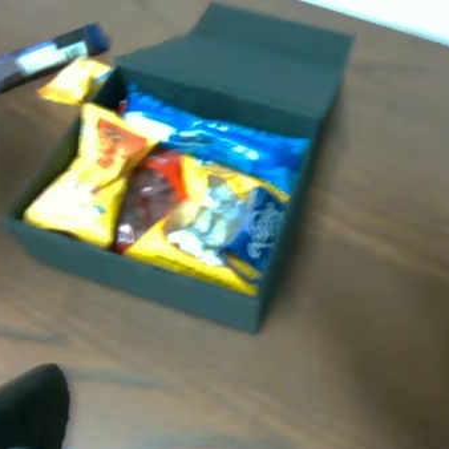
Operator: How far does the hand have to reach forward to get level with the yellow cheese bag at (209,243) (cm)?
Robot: 22.9 cm.
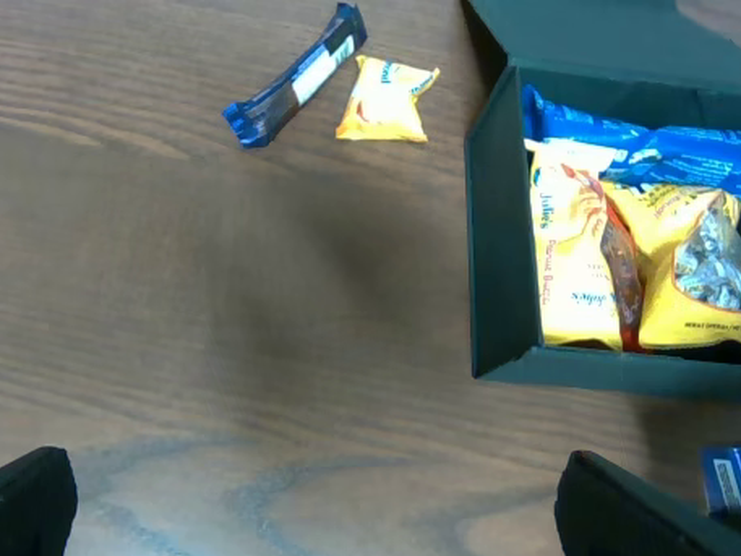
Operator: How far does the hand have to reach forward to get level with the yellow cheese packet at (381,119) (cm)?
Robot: 31.0 cm.
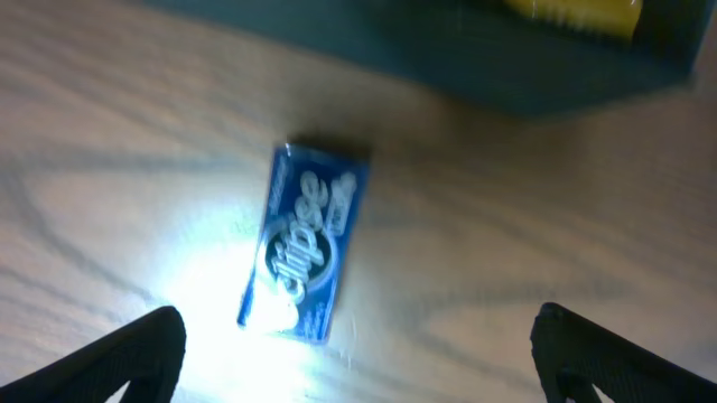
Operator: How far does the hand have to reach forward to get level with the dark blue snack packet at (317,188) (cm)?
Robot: 5.9 cm.
